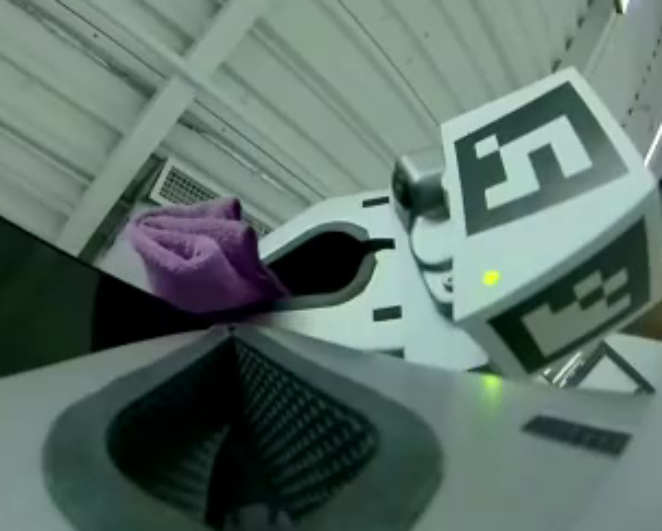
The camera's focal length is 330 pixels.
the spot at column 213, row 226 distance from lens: 15 cm.
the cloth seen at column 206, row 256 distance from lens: 13 cm.
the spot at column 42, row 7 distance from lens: 57 cm.
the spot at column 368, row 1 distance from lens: 114 cm.
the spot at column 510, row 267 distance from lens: 9 cm.
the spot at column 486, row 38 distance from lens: 155 cm.
